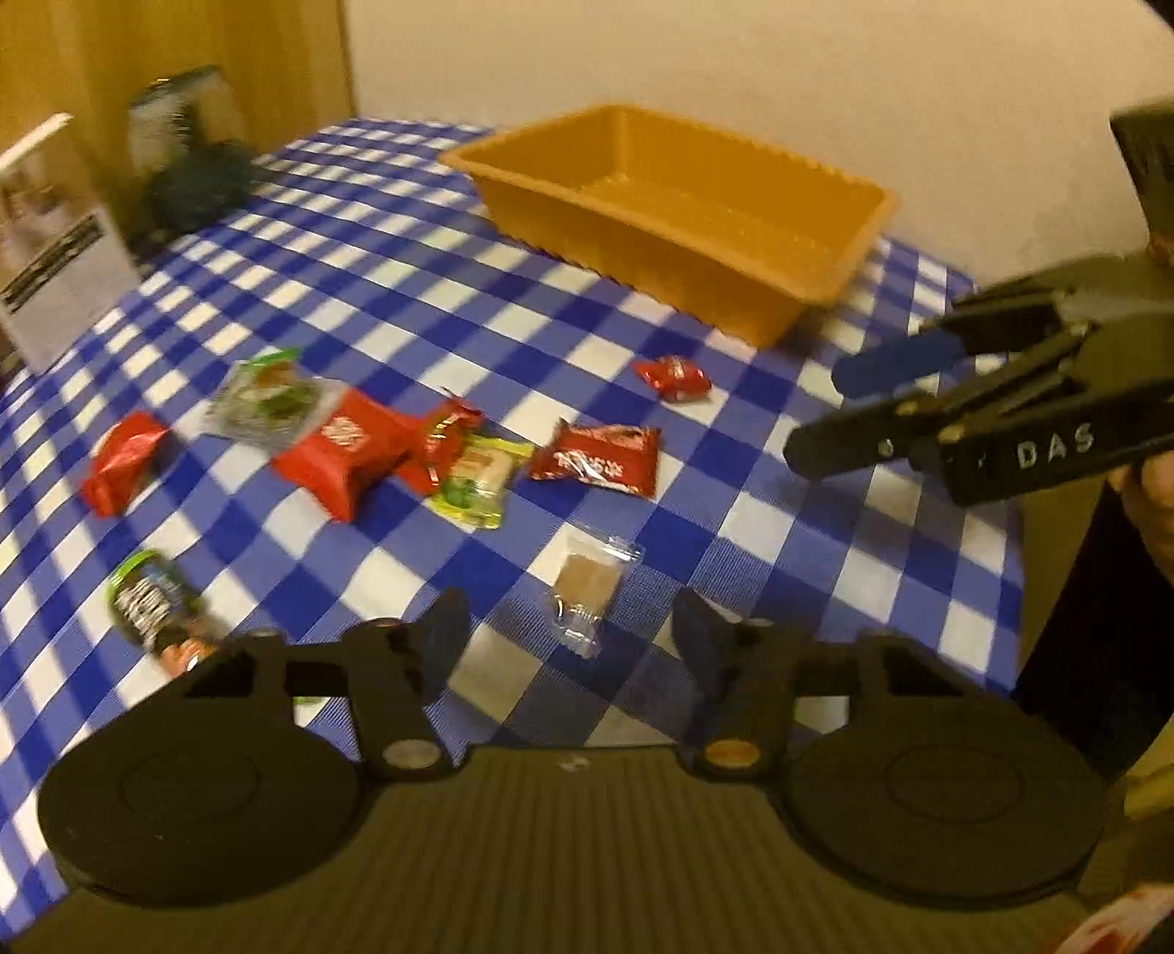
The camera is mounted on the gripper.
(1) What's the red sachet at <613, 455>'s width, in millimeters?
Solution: 25 millimeters
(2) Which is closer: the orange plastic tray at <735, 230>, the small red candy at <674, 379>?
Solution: The small red candy
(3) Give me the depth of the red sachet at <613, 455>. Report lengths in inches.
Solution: 9.1 inches
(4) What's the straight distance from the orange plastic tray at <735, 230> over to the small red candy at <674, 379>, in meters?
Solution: 0.209 meters
